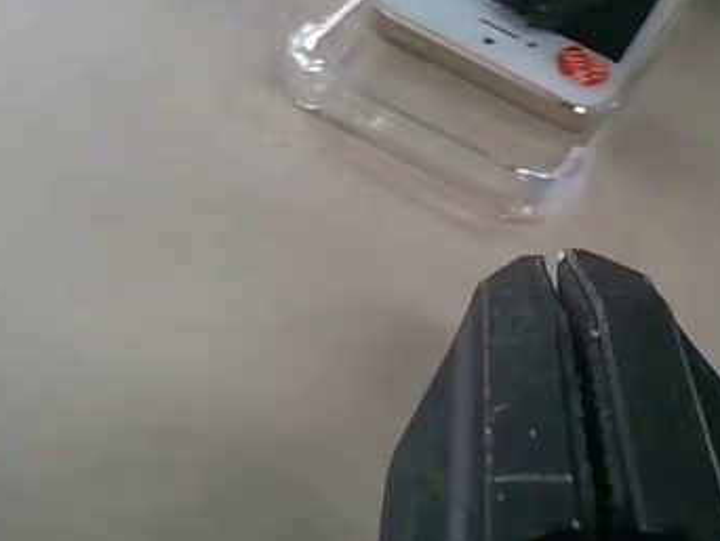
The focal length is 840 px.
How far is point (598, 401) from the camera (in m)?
0.068
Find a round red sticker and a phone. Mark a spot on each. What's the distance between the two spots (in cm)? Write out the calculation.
Round red sticker: pixel (584, 68), depth ≈ 16.9 cm
Phone: pixel (438, 11), depth ≈ 16.9 cm
Offset across the image ≈ 3.2 cm
Depth offset = 16.9 - 16.9 = 0.0 cm
Total distance = √(offset across the image² + depth offset²) = √(3.2² + 0.0²) = 3.2 cm
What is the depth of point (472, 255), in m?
0.145
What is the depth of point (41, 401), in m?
0.112
